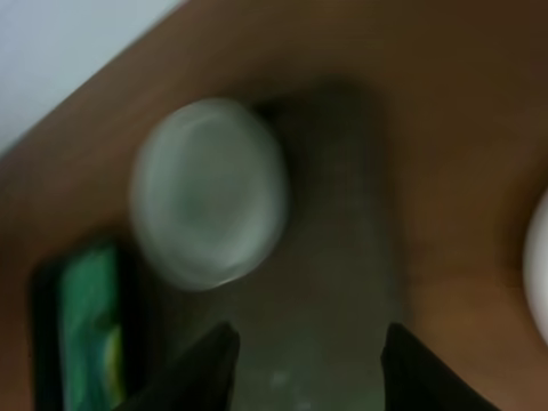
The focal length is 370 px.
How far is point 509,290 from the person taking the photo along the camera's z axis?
0.245 m

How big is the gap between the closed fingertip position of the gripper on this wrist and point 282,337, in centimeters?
26.9

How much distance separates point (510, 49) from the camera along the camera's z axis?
0.849 feet

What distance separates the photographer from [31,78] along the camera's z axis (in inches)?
22.57

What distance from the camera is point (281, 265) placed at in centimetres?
35.7

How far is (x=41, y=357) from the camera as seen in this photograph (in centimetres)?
53.3

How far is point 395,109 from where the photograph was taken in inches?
12.06

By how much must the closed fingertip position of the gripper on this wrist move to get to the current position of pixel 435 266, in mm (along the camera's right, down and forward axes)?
(116, 13, 181)

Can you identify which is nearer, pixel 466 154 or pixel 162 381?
pixel 162 381

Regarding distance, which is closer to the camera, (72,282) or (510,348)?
(510,348)

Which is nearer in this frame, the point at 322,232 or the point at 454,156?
the point at 454,156

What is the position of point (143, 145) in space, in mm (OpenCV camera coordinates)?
(-170, -79, 503)

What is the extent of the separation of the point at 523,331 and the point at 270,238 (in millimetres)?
224

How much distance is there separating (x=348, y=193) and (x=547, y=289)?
0.534 feet

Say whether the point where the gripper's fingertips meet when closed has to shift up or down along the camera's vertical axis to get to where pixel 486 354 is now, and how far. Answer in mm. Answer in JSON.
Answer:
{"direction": "down", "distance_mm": 72}

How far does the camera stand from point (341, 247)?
32.2cm

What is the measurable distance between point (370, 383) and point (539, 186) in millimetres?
198

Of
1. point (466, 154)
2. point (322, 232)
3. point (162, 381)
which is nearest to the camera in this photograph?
point (162, 381)

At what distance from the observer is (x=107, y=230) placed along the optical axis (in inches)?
20.86

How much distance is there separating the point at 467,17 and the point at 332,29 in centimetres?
12.2

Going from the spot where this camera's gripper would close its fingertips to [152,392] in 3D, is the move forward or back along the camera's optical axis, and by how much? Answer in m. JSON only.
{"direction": "back", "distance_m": 0.033}

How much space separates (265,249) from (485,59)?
25.2cm

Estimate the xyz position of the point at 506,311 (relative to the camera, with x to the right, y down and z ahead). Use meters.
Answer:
(0.163, 0.074, 0.245)

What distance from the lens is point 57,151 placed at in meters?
0.632

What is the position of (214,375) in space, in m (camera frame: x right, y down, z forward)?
(-0.012, 0.035, 0.078)

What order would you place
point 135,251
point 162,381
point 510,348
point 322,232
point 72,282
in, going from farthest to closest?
point 72,282, point 135,251, point 322,232, point 510,348, point 162,381
